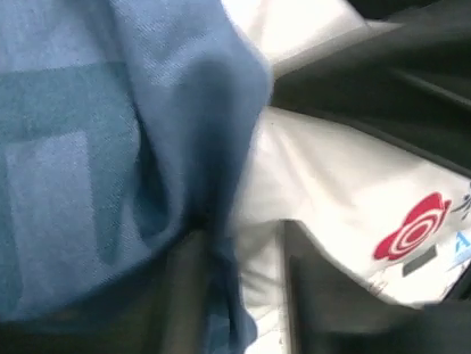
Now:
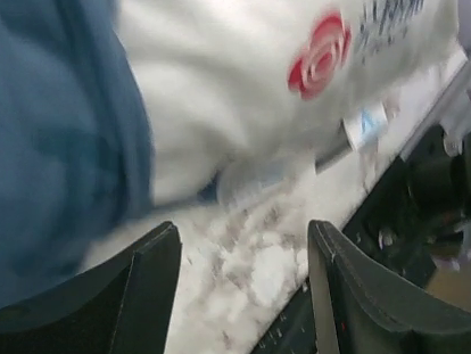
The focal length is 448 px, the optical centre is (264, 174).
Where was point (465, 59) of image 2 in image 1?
out of view
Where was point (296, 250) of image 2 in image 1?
hidden
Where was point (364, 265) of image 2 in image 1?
on the gripper
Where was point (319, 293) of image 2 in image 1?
on the gripper
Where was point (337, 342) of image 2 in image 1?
on the gripper
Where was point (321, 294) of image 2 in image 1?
on the gripper
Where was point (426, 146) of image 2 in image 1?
out of view
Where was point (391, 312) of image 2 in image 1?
on the gripper
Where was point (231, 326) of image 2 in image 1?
out of view
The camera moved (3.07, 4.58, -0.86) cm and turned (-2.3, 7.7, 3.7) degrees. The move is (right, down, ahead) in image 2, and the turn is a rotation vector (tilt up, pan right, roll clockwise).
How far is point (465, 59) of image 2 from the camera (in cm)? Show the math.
Match in image 1: out of view, so can't triangulate
Estimated depth ≈ 64.5 cm
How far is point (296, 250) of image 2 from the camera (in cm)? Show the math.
Match in image 1: hidden, so can't triangulate
Estimated depth ≈ 41.1 cm
